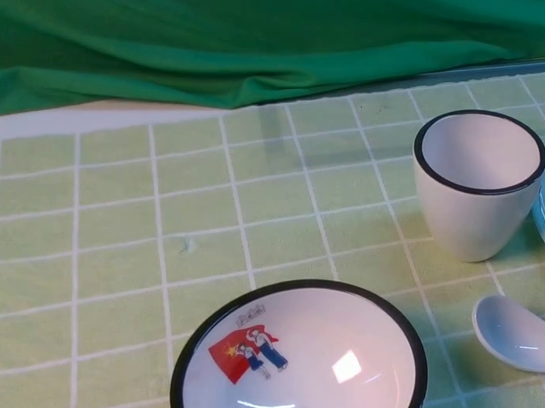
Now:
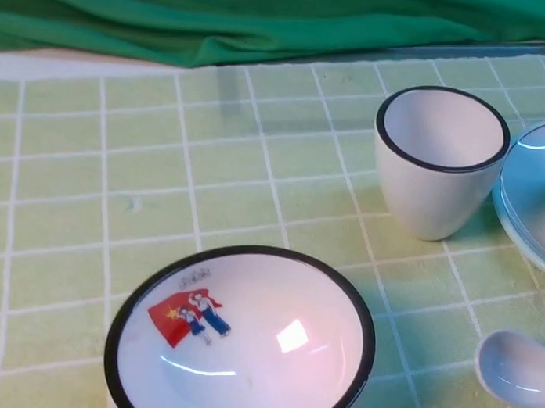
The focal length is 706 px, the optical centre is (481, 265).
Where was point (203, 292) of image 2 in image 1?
[260, 328]
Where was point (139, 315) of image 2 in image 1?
[201, 354]
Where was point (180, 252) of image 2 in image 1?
[235, 289]
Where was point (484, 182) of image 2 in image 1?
[524, 201]
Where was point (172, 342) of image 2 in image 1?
[233, 379]
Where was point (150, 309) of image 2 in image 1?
[211, 348]
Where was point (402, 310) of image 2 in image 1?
[450, 333]
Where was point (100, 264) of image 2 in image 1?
[160, 306]
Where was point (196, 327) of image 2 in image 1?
[255, 362]
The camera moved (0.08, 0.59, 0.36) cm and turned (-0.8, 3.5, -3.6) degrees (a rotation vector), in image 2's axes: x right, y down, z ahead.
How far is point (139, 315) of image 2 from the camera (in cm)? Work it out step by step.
Same point in image 1: (201, 354)
Lens distortion: small
Without the rotation = (201, 354) rotated by (0.8, -3.5, 3.6) degrees = (145, 327)
Shift in y = 327 - 315 = 12 px
Pixels from centre = 327 - 265 = 62 px
Depth = (focal length · move down - pixels from centre · move ahead) / shift = (706 · 0.59 - 62 · 0.36) / 12 = (416.54 - 22.32) / 12 = 394.22 / 12 = 32.9 cm
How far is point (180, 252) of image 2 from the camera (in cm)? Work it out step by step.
Same point in image 1: (235, 289)
Lens distortion: small
Without the rotation = (235, 289) rotated by (0.8, -3.5, 3.6) degrees = (185, 262)
Shift in y = 262 - 252 = 10 px
Pixels from centre = 262 - 265 = -3 px
Depth = (focal length · move down - pixels from centre · move ahead) / shift = (706 · 0.59 - (-3) · 0.36) / 10 = (416.54 - (-1.08)) / 10 = 417.62 / 10 = 41.8 cm
